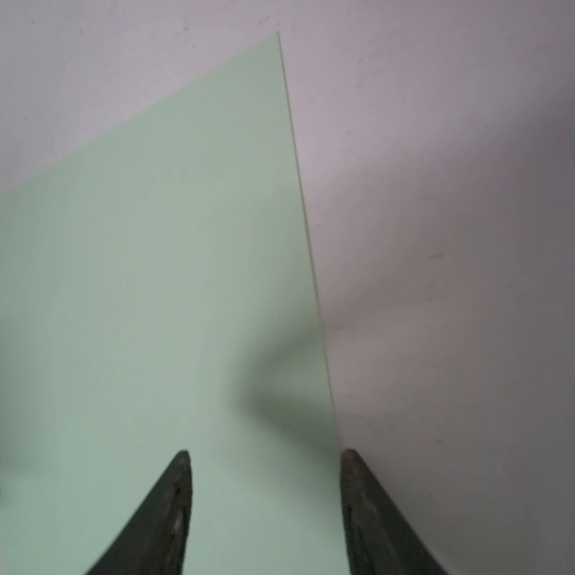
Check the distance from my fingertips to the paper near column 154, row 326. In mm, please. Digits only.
66

